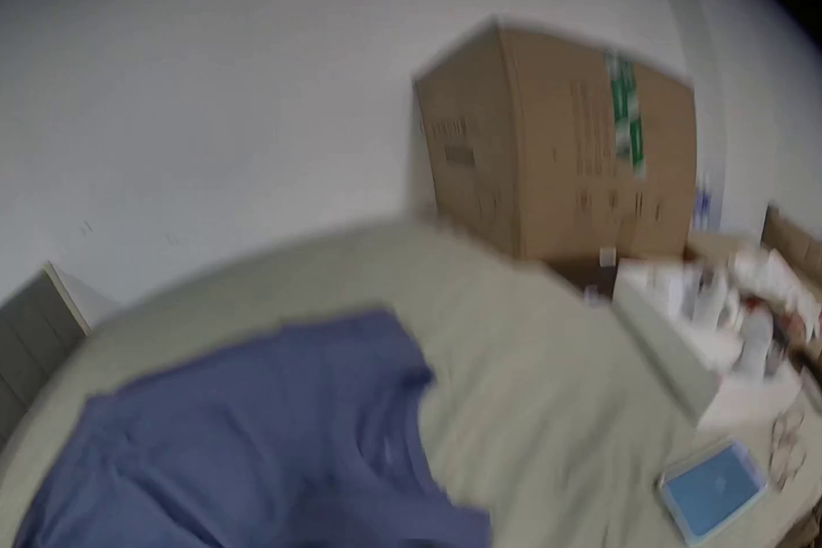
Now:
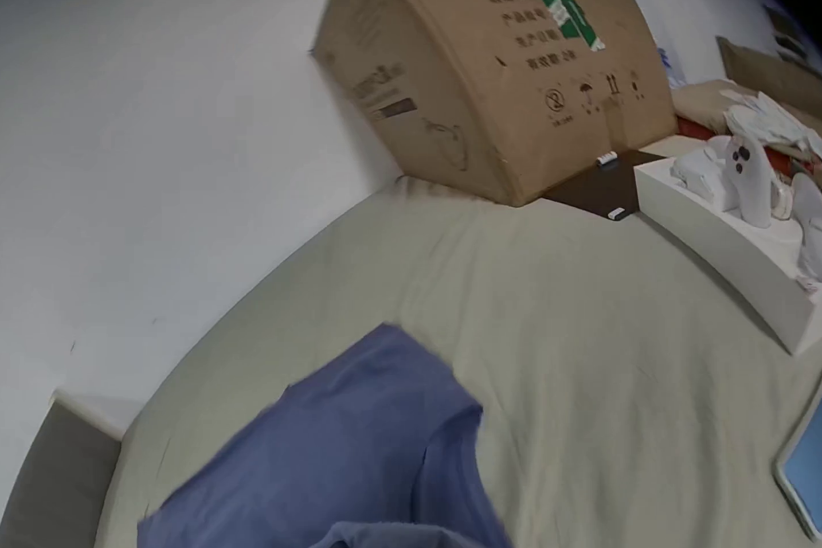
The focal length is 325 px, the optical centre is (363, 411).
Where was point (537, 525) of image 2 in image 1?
[453, 461]
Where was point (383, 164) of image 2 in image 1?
[423, 191]
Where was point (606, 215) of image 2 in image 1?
[583, 288]
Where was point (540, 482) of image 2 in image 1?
[463, 433]
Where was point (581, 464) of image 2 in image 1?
[497, 431]
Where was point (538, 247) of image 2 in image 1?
[519, 294]
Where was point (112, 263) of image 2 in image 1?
[159, 167]
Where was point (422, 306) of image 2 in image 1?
[412, 302]
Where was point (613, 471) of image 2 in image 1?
[520, 442]
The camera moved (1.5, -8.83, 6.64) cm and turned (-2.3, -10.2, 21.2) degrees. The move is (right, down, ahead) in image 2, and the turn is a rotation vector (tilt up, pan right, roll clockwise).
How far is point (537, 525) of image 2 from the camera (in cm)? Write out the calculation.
Same point in image 1: (453, 461)
Lens distortion: too large to triangulate
Depth ≈ 20.0 cm
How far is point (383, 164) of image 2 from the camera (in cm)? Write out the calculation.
Same point in image 1: (423, 191)
Lens distortion: too large to triangulate
Depth ≈ 79.7 cm
